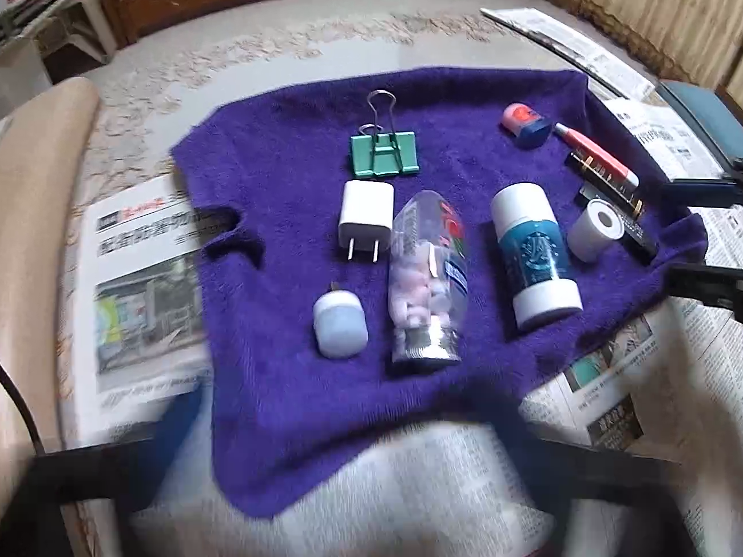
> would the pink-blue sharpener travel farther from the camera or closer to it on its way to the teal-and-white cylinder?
closer
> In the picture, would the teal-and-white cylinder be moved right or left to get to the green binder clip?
left
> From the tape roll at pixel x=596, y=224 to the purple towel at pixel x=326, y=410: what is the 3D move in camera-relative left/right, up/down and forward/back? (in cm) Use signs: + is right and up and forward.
[-15.3, -7.8, -4.3]
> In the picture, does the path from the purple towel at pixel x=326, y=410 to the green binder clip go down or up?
up
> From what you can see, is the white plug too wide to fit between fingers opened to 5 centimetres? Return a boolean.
false
